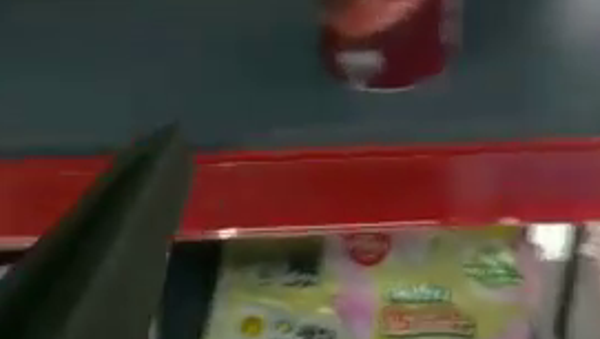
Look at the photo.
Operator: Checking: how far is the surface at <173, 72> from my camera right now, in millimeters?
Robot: 363 mm
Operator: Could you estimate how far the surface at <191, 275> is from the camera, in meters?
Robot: 0.799 m
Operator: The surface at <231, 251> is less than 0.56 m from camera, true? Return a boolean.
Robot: False
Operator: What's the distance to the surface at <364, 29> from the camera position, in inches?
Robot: 11.9 in
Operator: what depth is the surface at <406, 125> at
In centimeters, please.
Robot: 30.9 cm
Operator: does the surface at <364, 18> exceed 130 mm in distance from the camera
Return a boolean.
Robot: True
